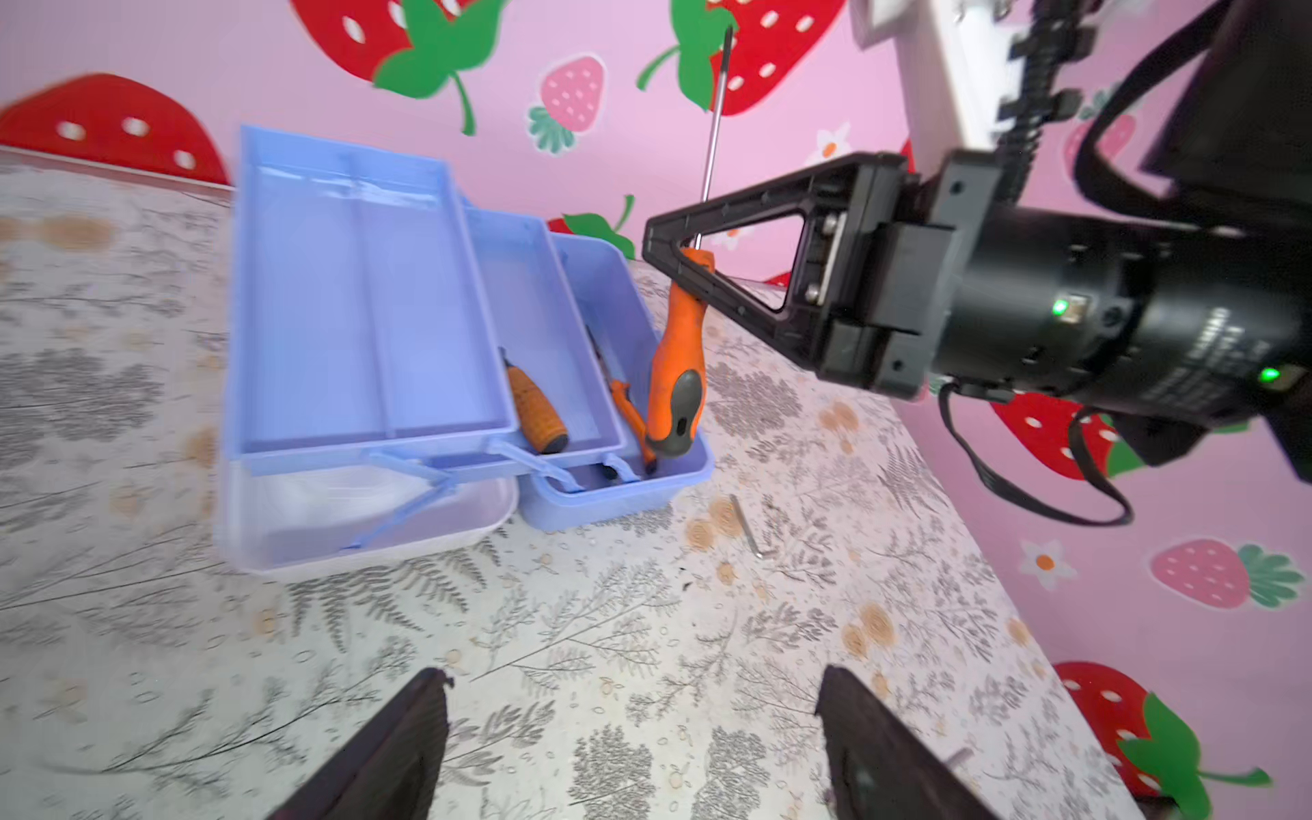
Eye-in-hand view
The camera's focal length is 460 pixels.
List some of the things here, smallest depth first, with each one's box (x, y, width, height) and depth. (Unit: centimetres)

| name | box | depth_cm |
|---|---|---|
| brown handled tool | [503, 351, 66, 103] | 29.9 |
| blue plastic toolbox | [519, 234, 195, 298] | 51.0 |

